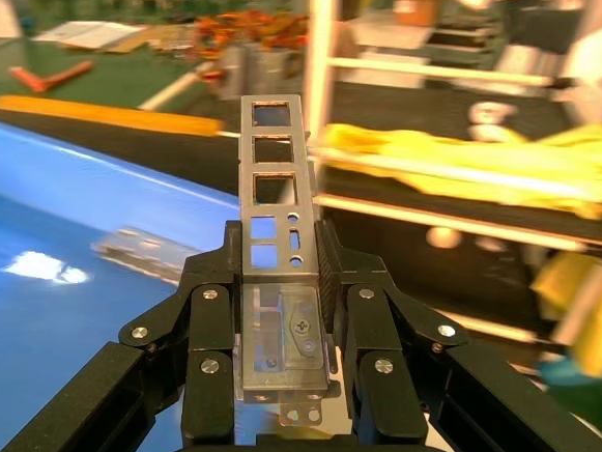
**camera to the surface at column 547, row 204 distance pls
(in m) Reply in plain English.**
Depth: 0.92 m.

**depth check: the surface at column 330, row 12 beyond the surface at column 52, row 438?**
yes

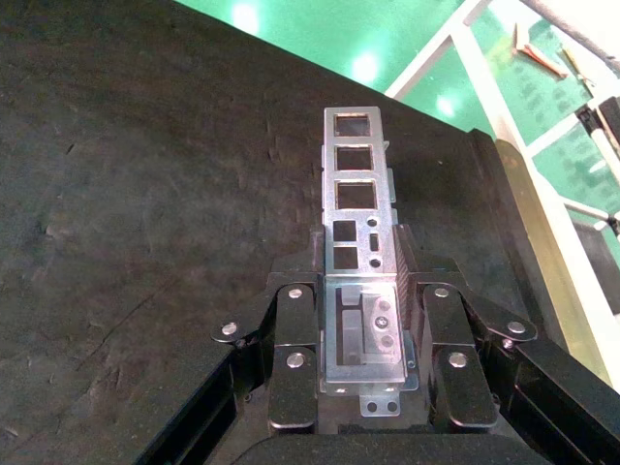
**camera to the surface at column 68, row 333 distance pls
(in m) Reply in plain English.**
Depth: 0.18 m.

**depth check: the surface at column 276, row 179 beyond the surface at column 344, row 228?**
yes

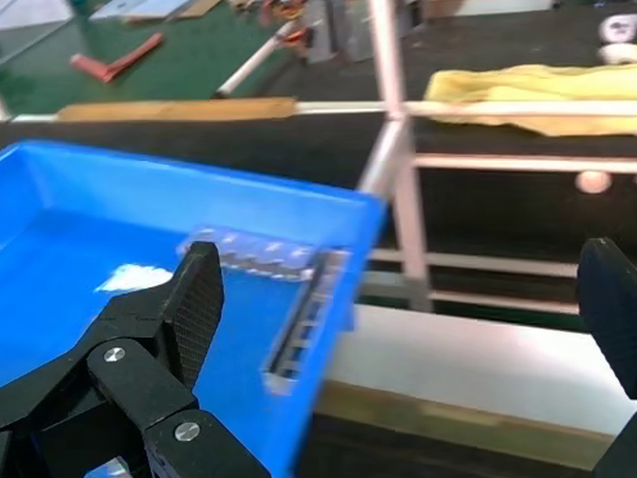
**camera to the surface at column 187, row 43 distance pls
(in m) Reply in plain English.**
Depth: 4.29 m.

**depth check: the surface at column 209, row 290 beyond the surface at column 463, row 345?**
no

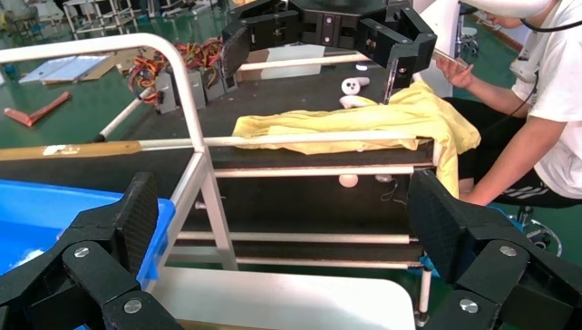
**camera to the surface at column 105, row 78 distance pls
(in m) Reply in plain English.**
Depth: 4.63 m.

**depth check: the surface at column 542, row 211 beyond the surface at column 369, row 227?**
yes

